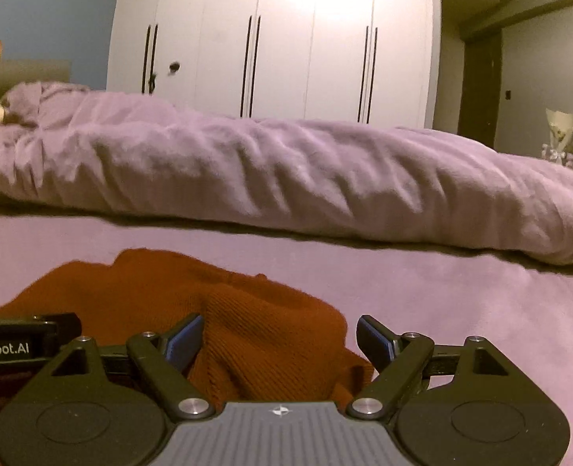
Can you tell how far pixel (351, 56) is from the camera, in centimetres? 170.5 centimetres
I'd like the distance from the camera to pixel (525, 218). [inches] 11.7 inches
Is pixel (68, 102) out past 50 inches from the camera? No
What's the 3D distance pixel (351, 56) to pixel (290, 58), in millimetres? 412 millimetres
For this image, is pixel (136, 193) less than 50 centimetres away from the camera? Yes
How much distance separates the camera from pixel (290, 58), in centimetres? 175.7 centimetres
